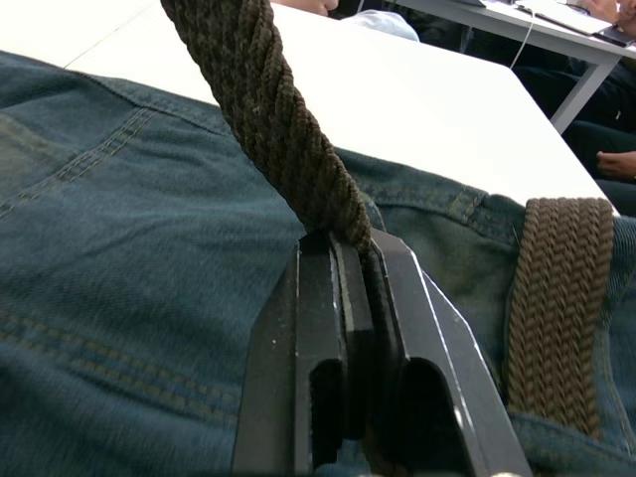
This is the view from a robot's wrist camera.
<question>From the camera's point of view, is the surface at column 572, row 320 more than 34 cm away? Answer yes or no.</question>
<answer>no</answer>
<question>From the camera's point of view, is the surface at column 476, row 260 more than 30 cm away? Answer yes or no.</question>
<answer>no</answer>
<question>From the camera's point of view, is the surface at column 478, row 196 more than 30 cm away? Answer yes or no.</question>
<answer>no</answer>
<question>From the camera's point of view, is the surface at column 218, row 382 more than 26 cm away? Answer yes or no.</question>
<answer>no</answer>
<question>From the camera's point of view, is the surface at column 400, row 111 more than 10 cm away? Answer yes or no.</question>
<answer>yes</answer>
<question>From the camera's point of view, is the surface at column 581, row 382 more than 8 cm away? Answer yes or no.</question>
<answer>yes</answer>
